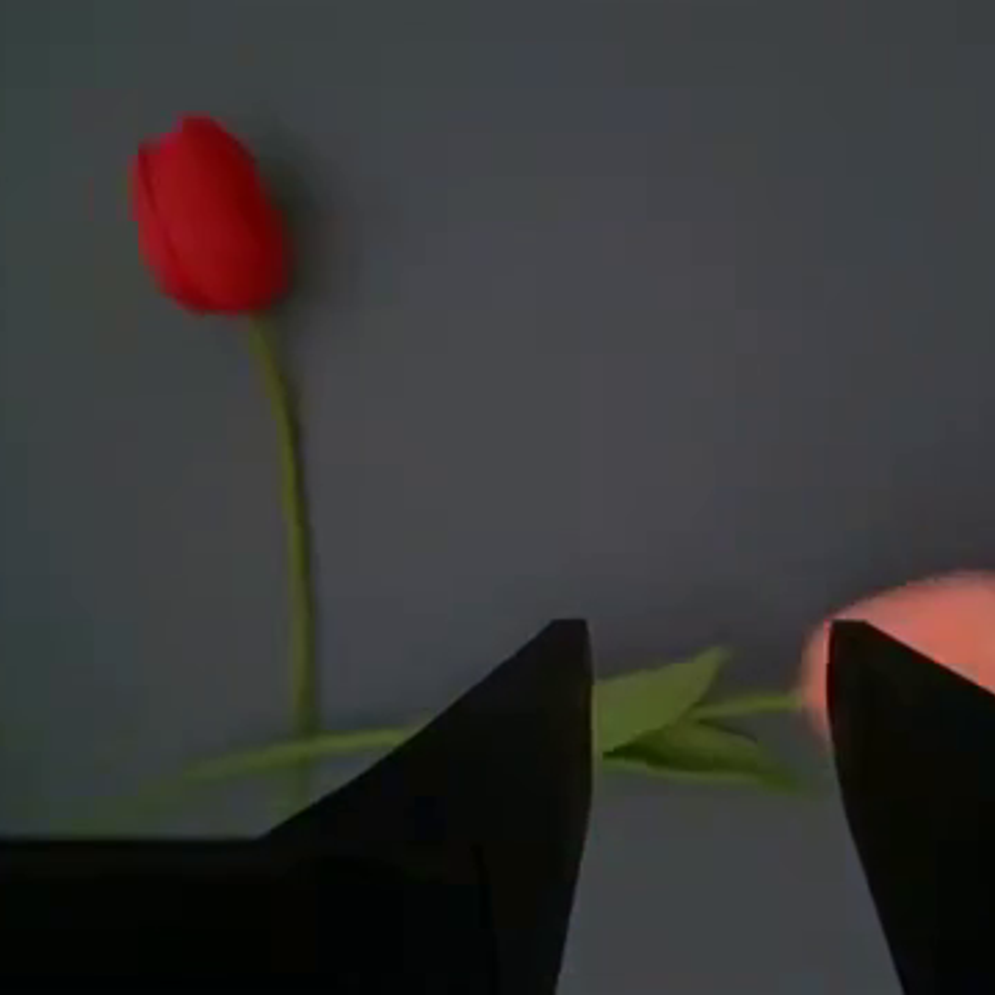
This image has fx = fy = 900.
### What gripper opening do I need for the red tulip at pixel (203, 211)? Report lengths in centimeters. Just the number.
3.3

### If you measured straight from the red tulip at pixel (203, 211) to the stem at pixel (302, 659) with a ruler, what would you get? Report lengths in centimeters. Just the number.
12.6

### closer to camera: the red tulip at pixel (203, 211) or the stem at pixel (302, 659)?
red tulip

